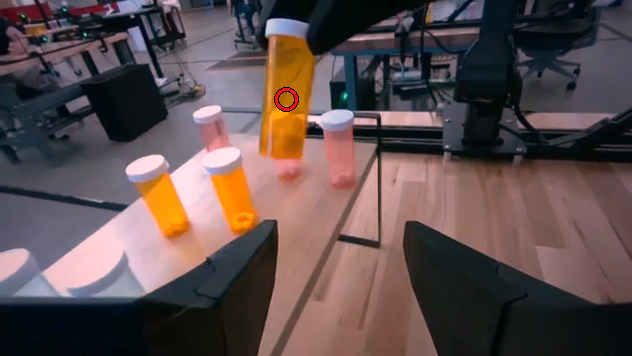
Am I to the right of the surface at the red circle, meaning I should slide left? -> Yes
